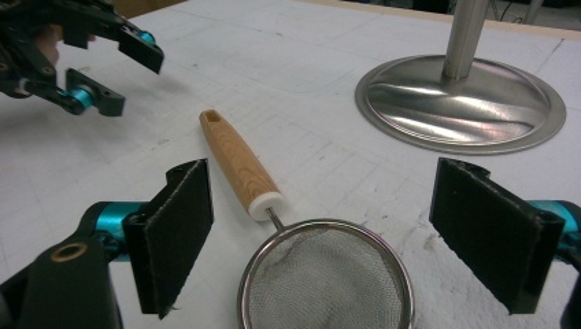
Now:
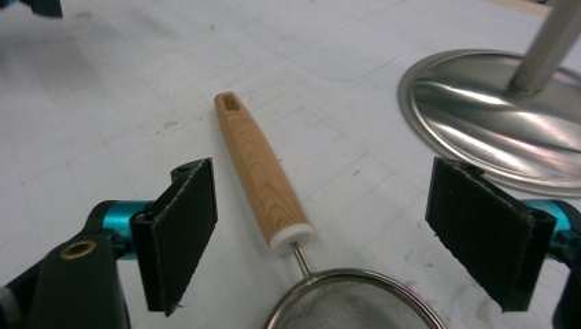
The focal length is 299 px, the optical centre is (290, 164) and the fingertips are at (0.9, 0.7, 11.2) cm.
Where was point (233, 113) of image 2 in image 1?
[215, 123]
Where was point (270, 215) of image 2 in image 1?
[247, 189]
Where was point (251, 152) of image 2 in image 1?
[230, 148]
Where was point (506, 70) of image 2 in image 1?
[438, 65]
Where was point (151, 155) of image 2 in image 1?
[148, 166]
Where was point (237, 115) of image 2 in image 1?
[218, 124]
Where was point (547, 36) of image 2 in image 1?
[457, 33]
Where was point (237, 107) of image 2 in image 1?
[218, 119]
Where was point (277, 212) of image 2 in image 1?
[253, 186]
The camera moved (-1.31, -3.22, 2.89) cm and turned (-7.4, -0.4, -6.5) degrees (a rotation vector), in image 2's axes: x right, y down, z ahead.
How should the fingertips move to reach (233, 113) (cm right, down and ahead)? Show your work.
Match in image 1: (215, 123)
Lens distortion: small
With the camera's turn undone = (215, 123) rotated by (7.4, 0.4, 6.5) degrees = (223, 74)
Disparity in y = 74 - 113 = -39 px
Pixels from centre = 74 - 164 = -90 px
Depth = (focal length * move down - pixels from centre * move ahead) / disparity = (299 * (-3.22) - (-90) * 2.89) / (-39) = (-962.78 - (-260.1)) / (-39) = -702.68 / (-39) = 18.0 cm
Right of the camera = (x - centre x) * depth / focal length = (233 - 290) * 18.0 / 299 = -3.4 cm
Down from the camera = (y - centre y) * depth / focal length = (113 - 164) * 18.0 / 299 = -3.1 cm
From the fingertips = (right, down, depth) - fingertips = (-3.4, -3.1, 18.0) - (0.9, 0.7, 11.2) = (-4.3, -3.8, 6.8) cm
Between the fingers? no
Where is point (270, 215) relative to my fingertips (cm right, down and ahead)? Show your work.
Match in image 1: (247, 189)
Lens distortion: small
With the camera's turn undone = (247, 189) rotated by (7.4, 0.4, 6.5) degrees = (249, 145)
Disparity in y = 145 - 215 = -70 px
Pixels from centre = 145 - 164 = -19 px
Depth = (focal length * move down - pixels from centre * move ahead) / disparity = (299 * (-3.22) - (-19) * 2.89) / (-70) = (-962.78 - (-54.91)) / (-70) = -907.87 / (-70) = 13.0 cm
Right of the camera = (x - centre x) * depth / focal length = (270 - 290) * 13.0 / 299 = -0.9 cm
Down from the camera = (y - centre y) * depth / focal length = (215 - 164) * 13.0 / 299 = 2.2 cm
From the fingertips = (right, down, depth) - fingertips = (-0.9, 2.2, 13.0) - (0.9, 0.7, 11.2) = (-1.8, 1.5, 1.8) cm
Between the fingers? no
